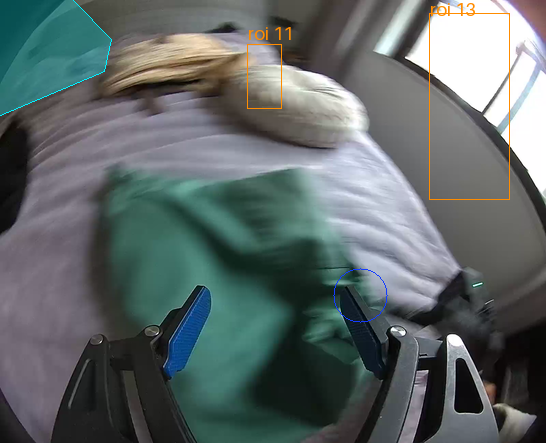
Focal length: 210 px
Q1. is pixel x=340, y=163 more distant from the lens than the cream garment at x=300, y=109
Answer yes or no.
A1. Yes

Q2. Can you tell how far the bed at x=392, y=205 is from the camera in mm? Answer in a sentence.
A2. The camera sees the bed at x=392, y=205 at a depth of 425mm.

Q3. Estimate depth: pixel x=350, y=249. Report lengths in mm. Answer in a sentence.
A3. The depth at pixel x=350, y=249 is 333mm.

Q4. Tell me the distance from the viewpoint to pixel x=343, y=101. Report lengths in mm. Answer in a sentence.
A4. Pixel x=343, y=101 has a depth from the camera of 413mm.

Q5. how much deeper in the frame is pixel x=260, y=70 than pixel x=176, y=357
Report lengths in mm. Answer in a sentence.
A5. Along the optical axis, pixel x=260, y=70 lies beyond pixel x=176, y=357 by 357mm.

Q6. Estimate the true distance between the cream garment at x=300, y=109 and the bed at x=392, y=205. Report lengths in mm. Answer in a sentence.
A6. The cream garment at x=300, y=109 and the bed at x=392, y=205 are 294mm apart.

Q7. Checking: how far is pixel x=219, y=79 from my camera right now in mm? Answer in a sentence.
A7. The z-distance from the camera to pixel x=219, y=79 is 452mm.

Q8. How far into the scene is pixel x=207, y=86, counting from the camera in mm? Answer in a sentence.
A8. Measured from the camera, pixel x=207, y=86 is 463mm away.

